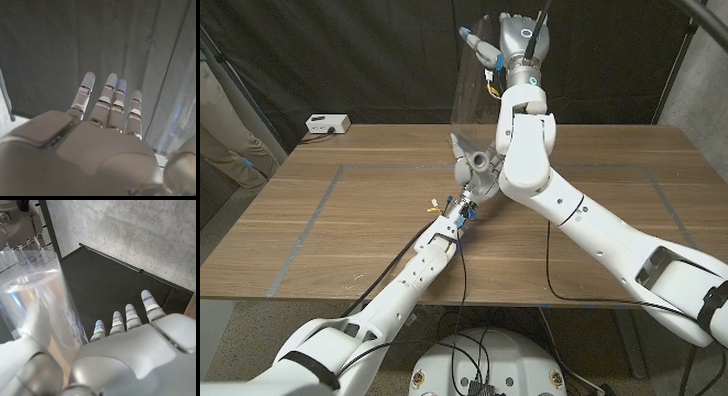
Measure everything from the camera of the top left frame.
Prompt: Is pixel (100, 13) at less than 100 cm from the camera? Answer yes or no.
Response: Yes

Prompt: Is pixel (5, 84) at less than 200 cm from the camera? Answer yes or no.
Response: Yes

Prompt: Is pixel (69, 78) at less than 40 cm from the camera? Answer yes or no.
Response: No

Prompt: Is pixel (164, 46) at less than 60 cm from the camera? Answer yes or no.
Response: Yes

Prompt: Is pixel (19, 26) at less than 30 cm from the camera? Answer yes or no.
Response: No

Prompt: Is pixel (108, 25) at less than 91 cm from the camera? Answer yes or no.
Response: Yes

